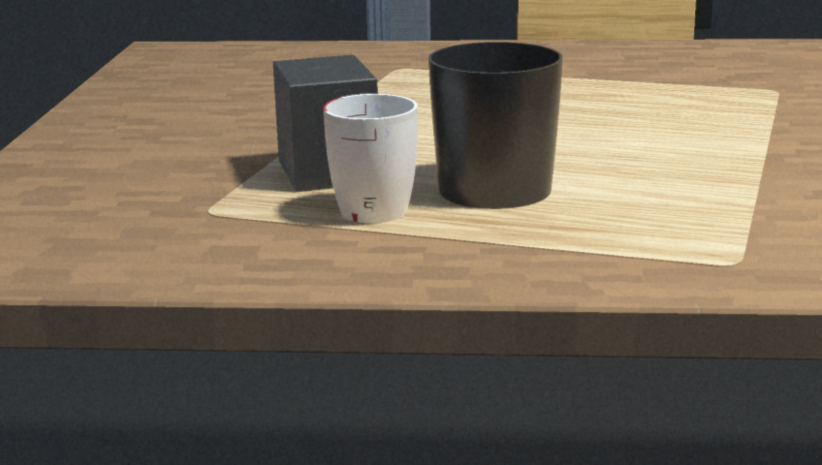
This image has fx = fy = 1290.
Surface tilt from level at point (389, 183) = 82 degrees
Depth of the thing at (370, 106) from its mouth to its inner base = 6.5 centimetres
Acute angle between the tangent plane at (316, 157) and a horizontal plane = 90 degrees
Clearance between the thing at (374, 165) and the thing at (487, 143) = 1.7 centimetres
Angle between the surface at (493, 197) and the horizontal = 85 degrees
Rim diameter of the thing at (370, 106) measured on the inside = 5.4 centimetres
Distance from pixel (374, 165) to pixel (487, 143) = 7.3 centimetres
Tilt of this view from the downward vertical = 69 degrees
